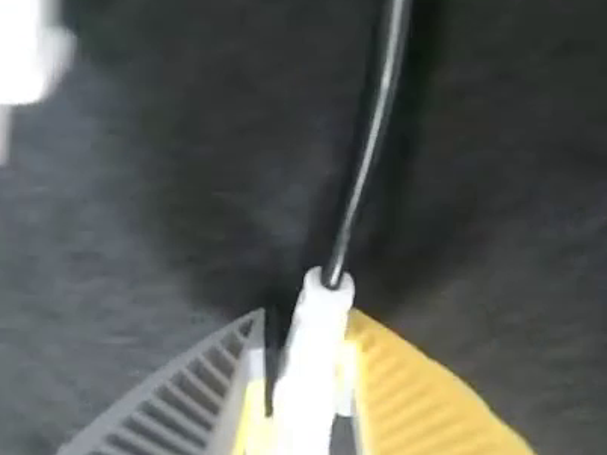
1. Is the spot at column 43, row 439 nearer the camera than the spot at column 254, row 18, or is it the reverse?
the spot at column 254, row 18
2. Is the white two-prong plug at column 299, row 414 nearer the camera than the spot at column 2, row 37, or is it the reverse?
the spot at column 2, row 37
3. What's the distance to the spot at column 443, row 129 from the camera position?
101 millimetres
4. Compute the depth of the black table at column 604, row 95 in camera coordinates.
100 millimetres
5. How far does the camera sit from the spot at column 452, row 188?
107 millimetres
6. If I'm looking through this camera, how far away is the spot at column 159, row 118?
97 millimetres
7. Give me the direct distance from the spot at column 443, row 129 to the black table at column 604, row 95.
24 millimetres
